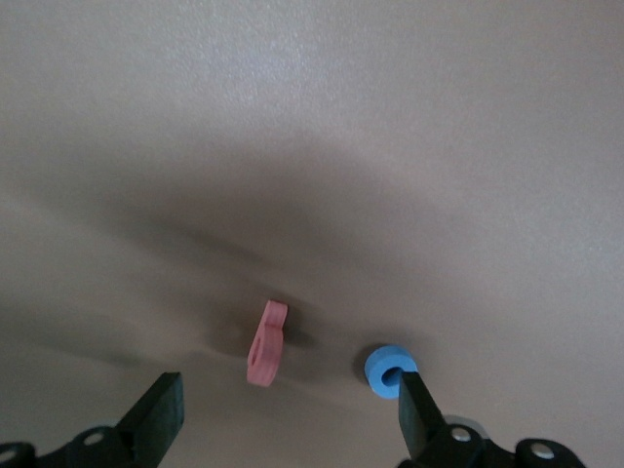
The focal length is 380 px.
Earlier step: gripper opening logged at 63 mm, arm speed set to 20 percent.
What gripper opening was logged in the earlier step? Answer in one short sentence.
The gripper opening was logged at 63 mm.
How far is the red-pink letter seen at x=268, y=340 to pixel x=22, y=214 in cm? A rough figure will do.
Approximately 11 cm.
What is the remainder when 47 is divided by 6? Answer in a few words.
The remainder is 5
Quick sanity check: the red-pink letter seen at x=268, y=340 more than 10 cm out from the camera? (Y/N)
Y
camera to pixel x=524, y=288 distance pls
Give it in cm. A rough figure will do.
Roughly 18 cm.
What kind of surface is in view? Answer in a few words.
A plain, pale greyish-beige surface
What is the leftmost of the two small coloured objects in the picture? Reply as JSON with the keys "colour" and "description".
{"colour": "pink", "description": "small thick piece with a hole in it"}
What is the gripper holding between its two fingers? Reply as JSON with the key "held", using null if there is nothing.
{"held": null}
